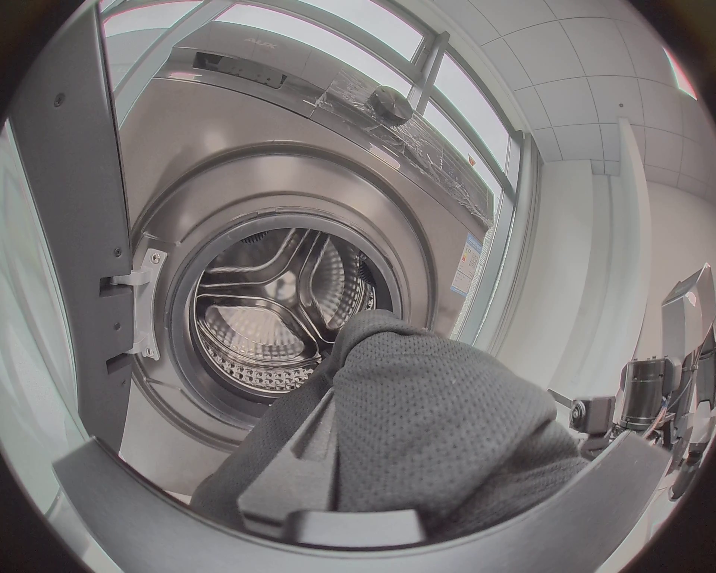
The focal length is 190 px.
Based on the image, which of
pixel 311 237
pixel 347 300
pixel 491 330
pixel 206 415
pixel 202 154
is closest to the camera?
pixel 202 154

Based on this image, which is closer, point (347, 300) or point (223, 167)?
point (223, 167)

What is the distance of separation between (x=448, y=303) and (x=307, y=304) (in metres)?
0.361

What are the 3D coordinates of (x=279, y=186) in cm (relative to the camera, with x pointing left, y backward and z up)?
(8.4, -18.5, 10.7)

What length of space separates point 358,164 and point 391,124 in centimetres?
7.4

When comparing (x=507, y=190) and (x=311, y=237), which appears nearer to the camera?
(x=311, y=237)

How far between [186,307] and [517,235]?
2423 mm

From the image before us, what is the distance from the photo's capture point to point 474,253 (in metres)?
0.338

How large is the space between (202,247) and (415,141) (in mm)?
292

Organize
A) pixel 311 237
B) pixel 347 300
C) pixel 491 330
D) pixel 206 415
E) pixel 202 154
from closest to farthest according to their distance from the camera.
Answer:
pixel 202 154 → pixel 206 415 → pixel 311 237 → pixel 347 300 → pixel 491 330

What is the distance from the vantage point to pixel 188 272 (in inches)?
6.27

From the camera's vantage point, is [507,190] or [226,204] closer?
[226,204]

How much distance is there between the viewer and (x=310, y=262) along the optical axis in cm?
50.0

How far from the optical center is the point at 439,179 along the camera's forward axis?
0.254m

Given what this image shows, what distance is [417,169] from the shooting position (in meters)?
0.236

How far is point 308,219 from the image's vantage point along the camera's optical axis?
0.659 feet

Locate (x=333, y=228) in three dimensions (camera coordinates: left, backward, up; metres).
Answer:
(0.028, -0.216, 0.066)

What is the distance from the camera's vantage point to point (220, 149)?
0.469ft

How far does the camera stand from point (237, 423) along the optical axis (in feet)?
0.704

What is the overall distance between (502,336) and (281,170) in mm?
2378

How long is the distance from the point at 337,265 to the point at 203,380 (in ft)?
1.433

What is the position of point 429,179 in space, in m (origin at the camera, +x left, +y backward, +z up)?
(-0.104, -0.249, 0.154)

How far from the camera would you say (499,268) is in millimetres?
1702
